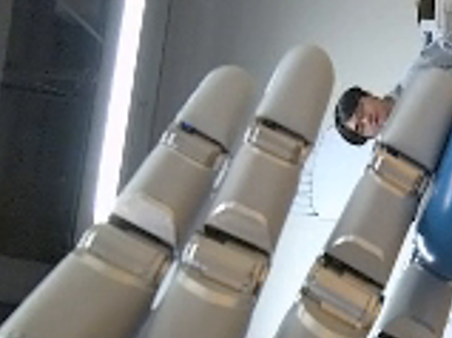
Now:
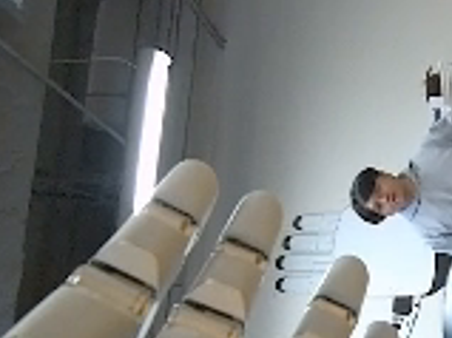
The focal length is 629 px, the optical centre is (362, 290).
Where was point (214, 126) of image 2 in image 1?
[195, 30]
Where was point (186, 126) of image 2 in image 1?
[165, 27]
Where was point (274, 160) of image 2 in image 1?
[257, 72]
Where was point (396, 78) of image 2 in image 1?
out of view
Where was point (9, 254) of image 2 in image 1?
out of view
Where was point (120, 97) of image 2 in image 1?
out of view
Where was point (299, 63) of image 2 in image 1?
out of view
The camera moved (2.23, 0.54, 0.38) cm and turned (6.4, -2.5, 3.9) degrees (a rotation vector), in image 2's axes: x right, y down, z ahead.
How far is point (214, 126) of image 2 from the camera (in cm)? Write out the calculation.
Same point in image 1: (195, 30)
Lens distortion: small, but non-square pixels can throw off triangulation
Depth ≈ 428.3 cm
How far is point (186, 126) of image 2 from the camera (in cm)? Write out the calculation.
Same point in image 1: (165, 27)
Lens distortion: small, but non-square pixels can throw off triangulation
Depth ≈ 430.1 cm
